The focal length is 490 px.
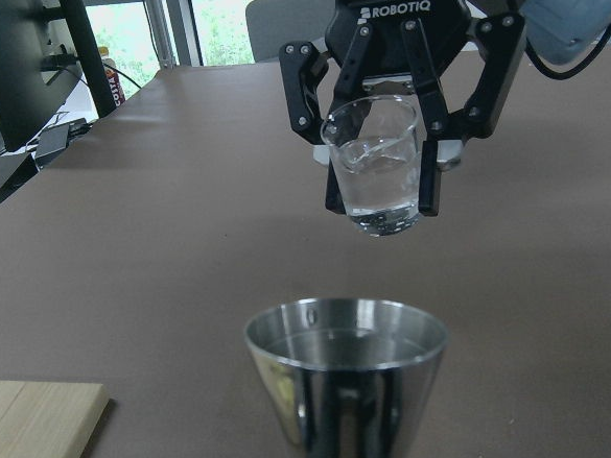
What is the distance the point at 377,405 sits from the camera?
0.102 metres

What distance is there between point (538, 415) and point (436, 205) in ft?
0.607

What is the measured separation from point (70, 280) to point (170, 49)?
896mm

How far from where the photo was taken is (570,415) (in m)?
0.330

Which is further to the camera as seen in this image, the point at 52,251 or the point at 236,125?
the point at 236,125

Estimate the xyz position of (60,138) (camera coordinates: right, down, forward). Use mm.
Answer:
(-511, -189, 1010)

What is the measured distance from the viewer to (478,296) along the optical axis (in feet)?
1.440

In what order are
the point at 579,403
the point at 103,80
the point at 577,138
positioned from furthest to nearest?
the point at 103,80 → the point at 577,138 → the point at 579,403

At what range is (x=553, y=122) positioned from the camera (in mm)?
763

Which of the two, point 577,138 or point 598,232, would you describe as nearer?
point 598,232

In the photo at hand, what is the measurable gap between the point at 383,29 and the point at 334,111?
0.062m

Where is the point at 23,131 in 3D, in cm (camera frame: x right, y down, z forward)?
(-45.7, -15.7, 78.5)

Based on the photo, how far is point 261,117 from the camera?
0.891 metres

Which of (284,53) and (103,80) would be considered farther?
(103,80)

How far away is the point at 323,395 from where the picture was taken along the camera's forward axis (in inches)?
4.02

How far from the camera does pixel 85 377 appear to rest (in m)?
0.394

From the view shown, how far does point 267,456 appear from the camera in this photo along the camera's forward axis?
322 mm

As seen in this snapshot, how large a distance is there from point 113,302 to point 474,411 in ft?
1.115

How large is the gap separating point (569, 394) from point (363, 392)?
12.31 inches

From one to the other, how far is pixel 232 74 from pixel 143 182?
1.829 ft

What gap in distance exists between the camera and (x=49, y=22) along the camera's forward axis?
0.941 metres

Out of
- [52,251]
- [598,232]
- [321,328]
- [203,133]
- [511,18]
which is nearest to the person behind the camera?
[321,328]

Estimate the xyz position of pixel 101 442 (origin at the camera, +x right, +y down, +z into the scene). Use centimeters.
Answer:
(-14.4, 15.2, 34.1)
